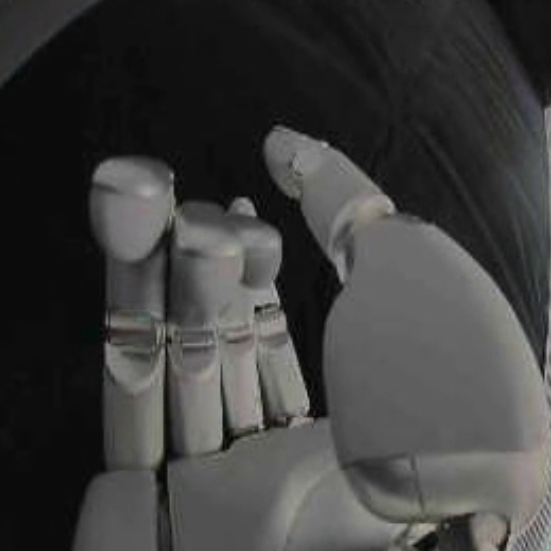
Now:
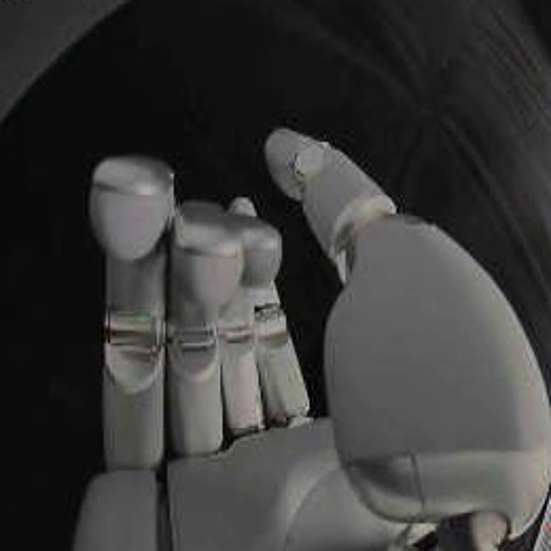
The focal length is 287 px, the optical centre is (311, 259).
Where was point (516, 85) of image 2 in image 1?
[487, 92]
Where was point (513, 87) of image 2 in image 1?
[485, 94]
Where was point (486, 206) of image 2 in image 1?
[455, 208]
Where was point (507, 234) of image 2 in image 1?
[476, 235]
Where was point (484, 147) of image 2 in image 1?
[453, 150]
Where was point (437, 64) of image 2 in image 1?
[409, 69]
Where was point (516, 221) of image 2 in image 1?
[484, 223]
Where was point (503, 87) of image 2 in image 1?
[474, 93]
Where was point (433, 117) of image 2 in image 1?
[403, 120]
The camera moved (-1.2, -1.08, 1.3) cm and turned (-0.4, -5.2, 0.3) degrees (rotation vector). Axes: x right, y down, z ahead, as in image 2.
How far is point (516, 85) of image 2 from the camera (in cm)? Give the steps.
Same point in image 1: (487, 92)
Lens distortion: too large to triangulate
Depth: about 121.9 cm
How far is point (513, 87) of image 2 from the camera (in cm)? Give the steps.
Same point in image 1: (485, 94)
Lens distortion: too large to triangulate
Depth: about 120.1 cm
